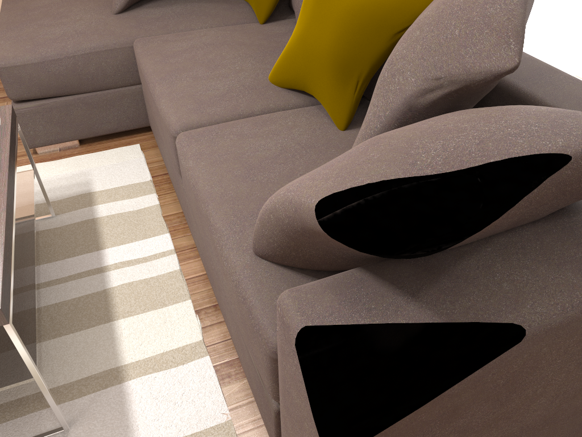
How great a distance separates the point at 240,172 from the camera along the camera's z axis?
61.9 inches

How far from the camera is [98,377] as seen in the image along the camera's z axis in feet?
5.42

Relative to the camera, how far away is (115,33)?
100 inches

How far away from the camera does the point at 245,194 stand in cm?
148

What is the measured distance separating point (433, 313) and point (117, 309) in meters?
1.35

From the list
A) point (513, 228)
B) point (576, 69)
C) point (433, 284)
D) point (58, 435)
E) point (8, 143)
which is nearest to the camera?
point (433, 284)

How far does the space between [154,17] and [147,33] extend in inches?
7.0

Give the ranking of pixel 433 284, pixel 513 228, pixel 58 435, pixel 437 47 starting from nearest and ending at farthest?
1. pixel 433 284
2. pixel 513 228
3. pixel 437 47
4. pixel 58 435

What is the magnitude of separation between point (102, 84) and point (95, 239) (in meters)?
0.90

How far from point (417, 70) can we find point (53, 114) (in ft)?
6.72

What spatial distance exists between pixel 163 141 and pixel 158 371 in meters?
0.96

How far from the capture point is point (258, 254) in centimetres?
128

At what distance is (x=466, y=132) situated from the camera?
0.96 m

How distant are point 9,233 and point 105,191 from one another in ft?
3.45

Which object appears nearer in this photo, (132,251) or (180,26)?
(132,251)

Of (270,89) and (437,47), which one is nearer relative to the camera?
(437,47)

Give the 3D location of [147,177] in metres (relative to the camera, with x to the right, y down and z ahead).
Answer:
(-0.72, -0.20, 2.54)

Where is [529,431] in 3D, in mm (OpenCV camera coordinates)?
(561, 498, 1183)

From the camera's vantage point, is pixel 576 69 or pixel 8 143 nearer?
pixel 8 143

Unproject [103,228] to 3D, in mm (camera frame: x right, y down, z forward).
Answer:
(-832, 44, 2233)

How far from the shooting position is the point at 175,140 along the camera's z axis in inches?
73.1

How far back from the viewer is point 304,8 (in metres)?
1.86

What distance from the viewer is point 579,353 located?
1.00 metres
